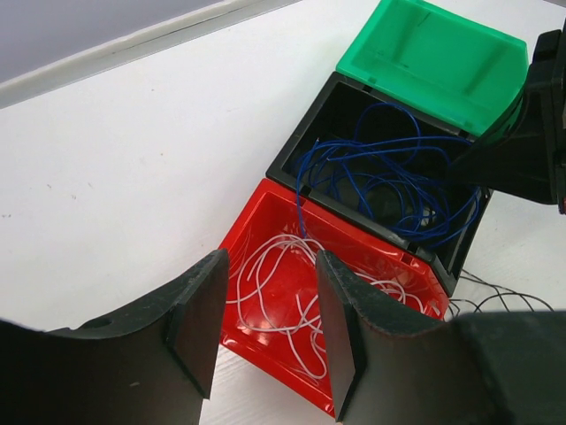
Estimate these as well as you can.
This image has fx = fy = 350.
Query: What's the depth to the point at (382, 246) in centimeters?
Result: 25.4
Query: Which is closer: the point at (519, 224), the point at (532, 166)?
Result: point at (532, 166)
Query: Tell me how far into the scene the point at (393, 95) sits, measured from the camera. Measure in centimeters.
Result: 29.6
